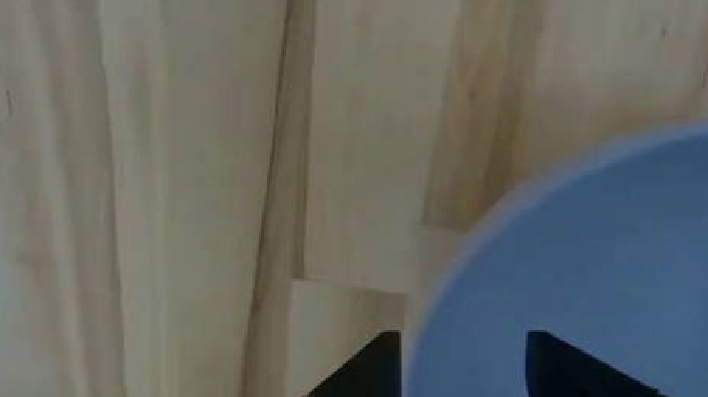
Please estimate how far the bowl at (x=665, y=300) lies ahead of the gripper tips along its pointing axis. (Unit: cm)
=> 6.9cm
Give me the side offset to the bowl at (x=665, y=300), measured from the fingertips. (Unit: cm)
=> right 7.8cm
